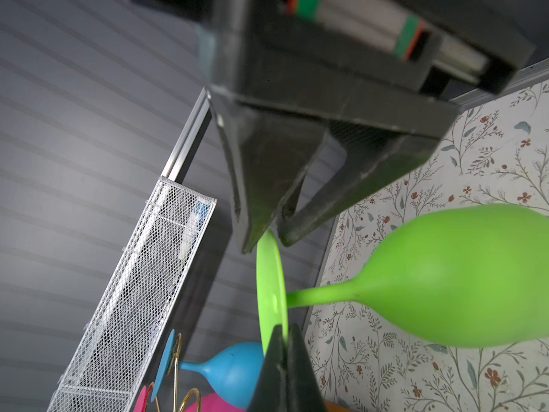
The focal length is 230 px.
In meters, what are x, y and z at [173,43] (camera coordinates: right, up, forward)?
(-0.237, 0.358, 0.555)

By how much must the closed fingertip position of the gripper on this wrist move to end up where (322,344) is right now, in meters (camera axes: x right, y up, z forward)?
(0.108, -0.253, 0.443)

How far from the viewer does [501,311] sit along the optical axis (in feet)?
0.33

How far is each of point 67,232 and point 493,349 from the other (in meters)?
0.71

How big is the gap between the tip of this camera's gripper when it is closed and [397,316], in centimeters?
6.2

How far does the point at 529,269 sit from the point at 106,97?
660 millimetres

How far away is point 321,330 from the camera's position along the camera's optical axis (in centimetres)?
55.4

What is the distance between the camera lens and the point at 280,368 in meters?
0.07

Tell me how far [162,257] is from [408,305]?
18.19 inches

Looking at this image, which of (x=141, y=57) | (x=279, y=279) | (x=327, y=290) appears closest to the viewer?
(x=279, y=279)

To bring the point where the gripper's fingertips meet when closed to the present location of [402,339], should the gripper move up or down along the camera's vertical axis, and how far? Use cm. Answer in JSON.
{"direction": "down", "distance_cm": 16.1}

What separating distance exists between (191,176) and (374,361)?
20.48 inches

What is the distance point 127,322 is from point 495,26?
1.790 ft

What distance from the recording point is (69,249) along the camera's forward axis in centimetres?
46.8

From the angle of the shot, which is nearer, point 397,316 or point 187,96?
point 397,316

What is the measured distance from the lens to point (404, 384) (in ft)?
1.15

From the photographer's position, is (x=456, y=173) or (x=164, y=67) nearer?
(x=456, y=173)

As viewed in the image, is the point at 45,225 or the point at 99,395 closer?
the point at 99,395

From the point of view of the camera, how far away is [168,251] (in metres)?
0.47

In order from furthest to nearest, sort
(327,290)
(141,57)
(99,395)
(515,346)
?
(141,57), (99,395), (515,346), (327,290)

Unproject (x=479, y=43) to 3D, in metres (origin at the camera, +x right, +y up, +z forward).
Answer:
(0.045, 0.034, 0.049)

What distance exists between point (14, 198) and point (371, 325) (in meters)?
0.70

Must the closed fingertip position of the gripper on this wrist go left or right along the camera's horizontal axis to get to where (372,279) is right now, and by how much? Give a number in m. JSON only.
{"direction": "right", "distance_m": 0.047}

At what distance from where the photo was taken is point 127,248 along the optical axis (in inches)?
18.70

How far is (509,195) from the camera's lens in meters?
0.32

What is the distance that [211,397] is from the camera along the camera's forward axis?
375mm

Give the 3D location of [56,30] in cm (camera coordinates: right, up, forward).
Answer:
(-42.6, 32.2, 47.3)
